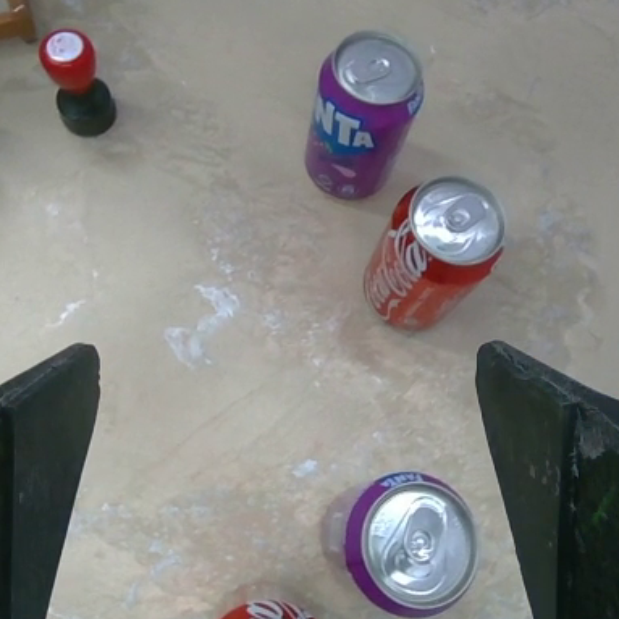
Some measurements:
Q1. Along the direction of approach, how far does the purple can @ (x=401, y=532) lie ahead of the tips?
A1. 0.012 metres.

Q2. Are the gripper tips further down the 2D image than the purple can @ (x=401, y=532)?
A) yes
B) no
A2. B

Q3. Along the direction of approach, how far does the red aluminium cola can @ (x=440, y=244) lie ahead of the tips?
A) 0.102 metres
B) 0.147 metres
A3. B

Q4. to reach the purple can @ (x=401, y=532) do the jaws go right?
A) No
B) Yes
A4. B

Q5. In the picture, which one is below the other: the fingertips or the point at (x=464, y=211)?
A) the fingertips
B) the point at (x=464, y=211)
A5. A

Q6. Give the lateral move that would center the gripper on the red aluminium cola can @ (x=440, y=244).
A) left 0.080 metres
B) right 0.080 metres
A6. B

